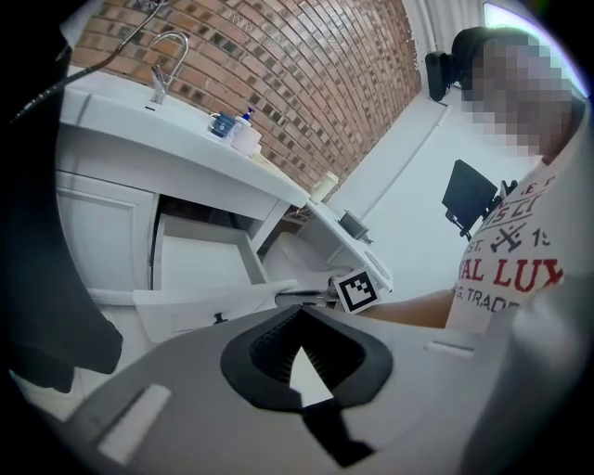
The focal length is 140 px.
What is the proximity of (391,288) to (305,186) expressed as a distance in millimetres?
952

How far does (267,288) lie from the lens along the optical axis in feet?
0.882

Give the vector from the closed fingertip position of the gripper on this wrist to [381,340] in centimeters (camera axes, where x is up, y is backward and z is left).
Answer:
(0.5, 6.2, -3.0)

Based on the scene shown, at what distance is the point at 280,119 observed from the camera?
654mm

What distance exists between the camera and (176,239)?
1.026 feet

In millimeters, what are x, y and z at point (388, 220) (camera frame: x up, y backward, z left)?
(121, -1046, -761)

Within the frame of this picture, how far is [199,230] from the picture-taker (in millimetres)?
352

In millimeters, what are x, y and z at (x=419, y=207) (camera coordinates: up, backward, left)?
(222, -903, -986)

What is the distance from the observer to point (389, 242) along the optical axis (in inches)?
40.02

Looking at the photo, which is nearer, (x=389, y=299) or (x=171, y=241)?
(x=171, y=241)

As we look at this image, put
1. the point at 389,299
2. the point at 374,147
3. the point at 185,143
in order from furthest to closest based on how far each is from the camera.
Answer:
the point at 374,147 > the point at 389,299 > the point at 185,143

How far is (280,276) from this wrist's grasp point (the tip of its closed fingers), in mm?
776

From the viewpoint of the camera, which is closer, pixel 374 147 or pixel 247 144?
pixel 247 144

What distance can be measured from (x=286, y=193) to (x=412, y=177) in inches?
48.84

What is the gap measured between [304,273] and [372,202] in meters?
0.893

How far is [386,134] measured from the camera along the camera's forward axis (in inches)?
44.24

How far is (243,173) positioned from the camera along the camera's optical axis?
0.860ft

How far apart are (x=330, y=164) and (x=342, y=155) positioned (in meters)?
0.136

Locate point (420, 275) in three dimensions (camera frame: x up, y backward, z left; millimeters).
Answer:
(-306, -835, -936)

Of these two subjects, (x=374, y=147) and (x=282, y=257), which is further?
(x=374, y=147)

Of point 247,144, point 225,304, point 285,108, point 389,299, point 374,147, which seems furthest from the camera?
point 374,147

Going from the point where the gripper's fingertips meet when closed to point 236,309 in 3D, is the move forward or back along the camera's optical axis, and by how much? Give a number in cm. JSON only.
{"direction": "forward", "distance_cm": 15.2}

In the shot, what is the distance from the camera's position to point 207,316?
0.222 metres

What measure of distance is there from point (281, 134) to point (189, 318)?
92.4 centimetres

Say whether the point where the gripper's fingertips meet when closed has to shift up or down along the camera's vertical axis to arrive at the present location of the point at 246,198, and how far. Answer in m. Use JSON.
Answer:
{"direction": "up", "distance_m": 0.145}

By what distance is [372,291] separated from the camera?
0.677 feet

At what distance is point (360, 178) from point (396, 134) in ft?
2.109
